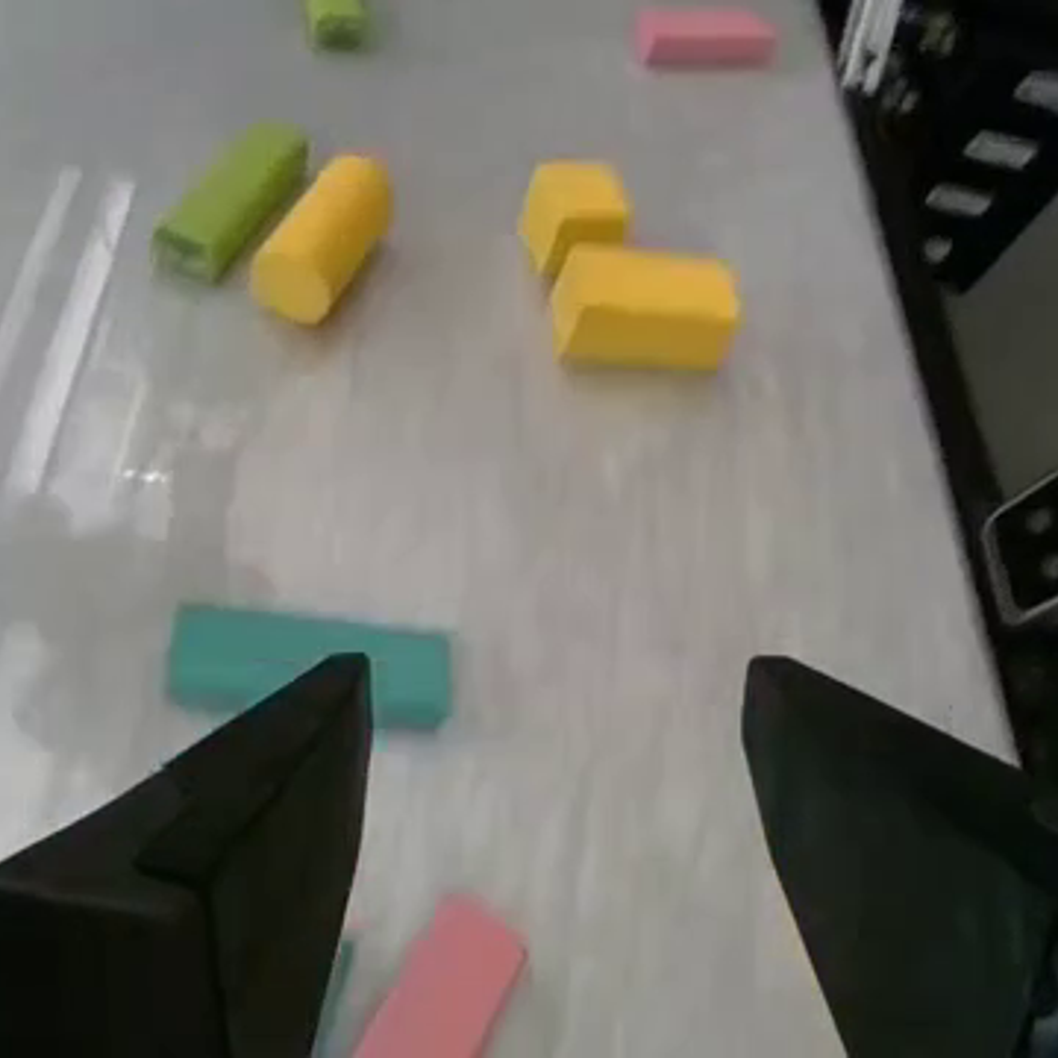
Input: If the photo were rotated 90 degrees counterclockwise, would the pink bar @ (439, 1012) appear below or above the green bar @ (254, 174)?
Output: above
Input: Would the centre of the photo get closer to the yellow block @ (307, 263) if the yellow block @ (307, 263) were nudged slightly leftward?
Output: no
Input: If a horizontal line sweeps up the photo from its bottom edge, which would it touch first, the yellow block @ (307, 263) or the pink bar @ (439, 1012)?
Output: the pink bar
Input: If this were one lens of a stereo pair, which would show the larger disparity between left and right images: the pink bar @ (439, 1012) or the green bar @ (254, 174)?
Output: the pink bar
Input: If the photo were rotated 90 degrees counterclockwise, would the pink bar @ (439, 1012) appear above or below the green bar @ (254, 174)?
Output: above
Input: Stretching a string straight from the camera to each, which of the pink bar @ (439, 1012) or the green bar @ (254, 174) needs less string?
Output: the pink bar
